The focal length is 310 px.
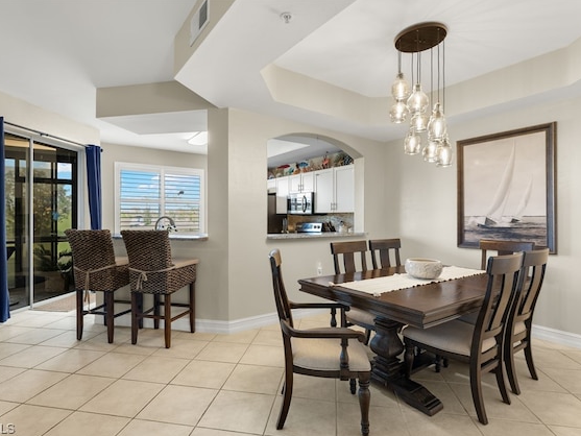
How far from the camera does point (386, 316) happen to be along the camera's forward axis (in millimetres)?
1737

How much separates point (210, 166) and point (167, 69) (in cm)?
100

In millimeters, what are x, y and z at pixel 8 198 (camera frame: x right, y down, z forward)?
(-3448, -236, 3684)

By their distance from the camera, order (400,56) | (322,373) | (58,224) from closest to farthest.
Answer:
(322,373) < (400,56) < (58,224)

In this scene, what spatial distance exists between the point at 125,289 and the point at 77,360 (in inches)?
35.4

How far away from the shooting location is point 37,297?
13.3ft

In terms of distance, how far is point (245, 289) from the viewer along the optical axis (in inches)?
130

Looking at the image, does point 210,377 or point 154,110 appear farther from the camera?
point 154,110

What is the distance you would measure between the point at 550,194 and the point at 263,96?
2.88 metres

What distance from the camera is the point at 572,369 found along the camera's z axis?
2533 millimetres

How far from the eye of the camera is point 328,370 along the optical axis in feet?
5.49

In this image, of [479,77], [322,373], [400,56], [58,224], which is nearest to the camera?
[322,373]

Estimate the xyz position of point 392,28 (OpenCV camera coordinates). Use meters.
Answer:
(0.75, -1.39, 2.35)

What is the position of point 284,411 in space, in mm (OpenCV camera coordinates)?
(-37, 1072, 1736)

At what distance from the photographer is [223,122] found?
324cm

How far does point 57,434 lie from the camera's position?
1.64m

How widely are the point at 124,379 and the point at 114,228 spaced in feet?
13.0

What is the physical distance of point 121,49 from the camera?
2601 mm

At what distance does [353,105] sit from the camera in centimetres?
364

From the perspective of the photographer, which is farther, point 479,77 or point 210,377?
point 479,77

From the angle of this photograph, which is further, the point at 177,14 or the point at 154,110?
the point at 154,110

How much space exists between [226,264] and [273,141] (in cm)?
247

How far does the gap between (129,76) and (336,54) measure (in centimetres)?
208
